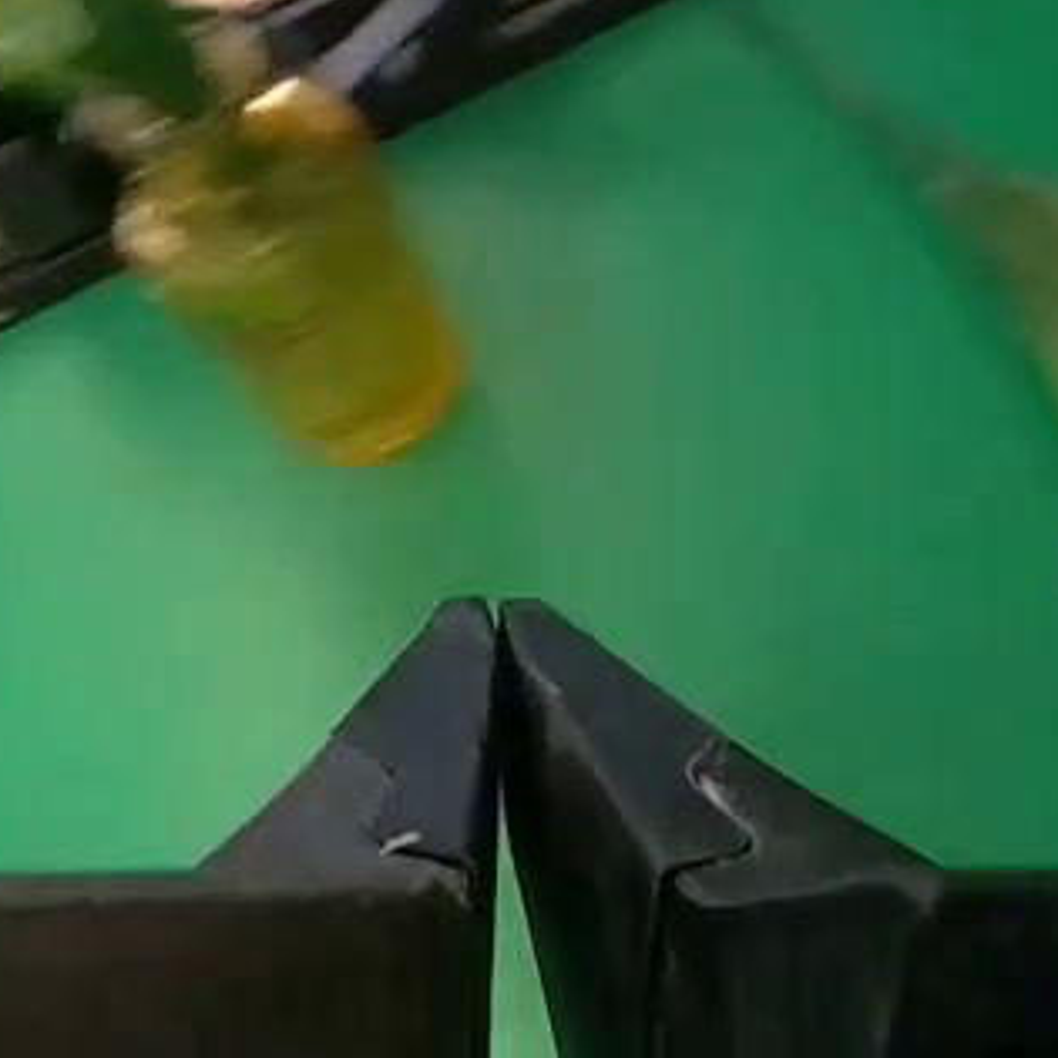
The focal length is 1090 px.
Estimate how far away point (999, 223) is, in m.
0.293
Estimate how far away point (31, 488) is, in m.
0.351
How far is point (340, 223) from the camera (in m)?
0.245
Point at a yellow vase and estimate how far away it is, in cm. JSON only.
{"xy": [263, 240], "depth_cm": 23.8}
